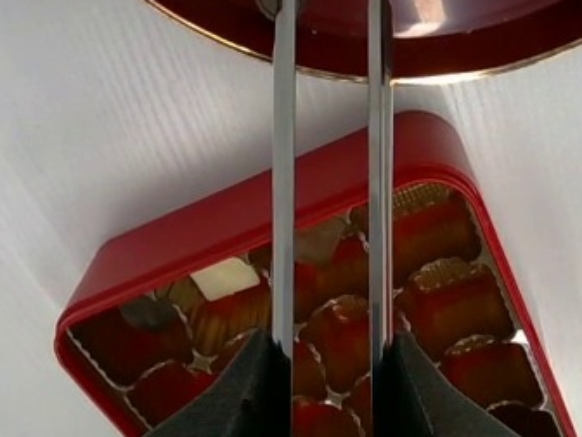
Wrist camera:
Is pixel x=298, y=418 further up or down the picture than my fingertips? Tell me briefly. In the picture, pixel x=298, y=418 appears further down.
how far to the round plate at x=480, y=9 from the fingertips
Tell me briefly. It measures 16.5 cm.
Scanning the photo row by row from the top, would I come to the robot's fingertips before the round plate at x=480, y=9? No.
